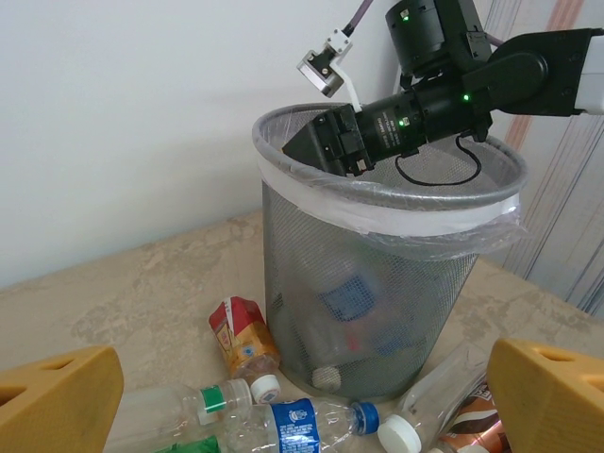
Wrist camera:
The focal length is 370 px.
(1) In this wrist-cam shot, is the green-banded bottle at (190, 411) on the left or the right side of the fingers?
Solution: left
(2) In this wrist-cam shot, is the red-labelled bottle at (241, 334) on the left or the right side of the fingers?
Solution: left
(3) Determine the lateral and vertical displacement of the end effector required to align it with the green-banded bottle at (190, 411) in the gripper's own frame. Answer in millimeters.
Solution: left by 106 mm, then down by 243 mm
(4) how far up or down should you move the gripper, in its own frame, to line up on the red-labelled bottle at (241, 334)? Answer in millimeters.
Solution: down by 228 mm
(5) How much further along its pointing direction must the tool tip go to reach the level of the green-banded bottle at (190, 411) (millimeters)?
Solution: 166 mm
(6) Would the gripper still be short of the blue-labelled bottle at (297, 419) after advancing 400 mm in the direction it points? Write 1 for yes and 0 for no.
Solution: 0
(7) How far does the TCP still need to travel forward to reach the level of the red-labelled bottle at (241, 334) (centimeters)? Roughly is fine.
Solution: 25 cm
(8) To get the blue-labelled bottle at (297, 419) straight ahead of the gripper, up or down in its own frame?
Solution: down
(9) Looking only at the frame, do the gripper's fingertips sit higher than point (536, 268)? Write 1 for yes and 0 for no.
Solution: 0
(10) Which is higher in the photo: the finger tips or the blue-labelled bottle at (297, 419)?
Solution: the finger tips
